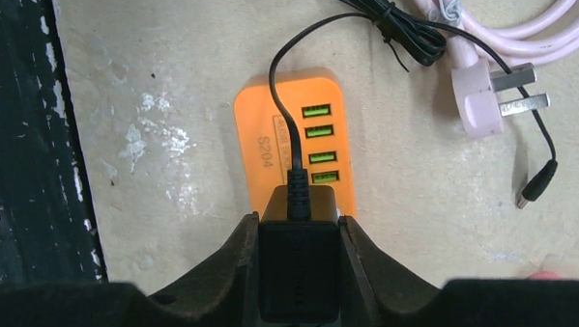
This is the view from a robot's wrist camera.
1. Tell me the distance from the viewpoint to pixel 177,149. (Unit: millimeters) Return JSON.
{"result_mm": 224}
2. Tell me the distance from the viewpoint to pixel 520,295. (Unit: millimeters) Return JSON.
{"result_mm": 33}
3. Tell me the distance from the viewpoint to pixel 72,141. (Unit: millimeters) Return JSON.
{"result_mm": 222}
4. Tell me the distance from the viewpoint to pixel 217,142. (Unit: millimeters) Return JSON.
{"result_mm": 222}
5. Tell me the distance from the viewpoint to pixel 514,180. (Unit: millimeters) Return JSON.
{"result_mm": 224}
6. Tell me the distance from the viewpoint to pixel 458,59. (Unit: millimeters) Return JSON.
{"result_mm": 184}
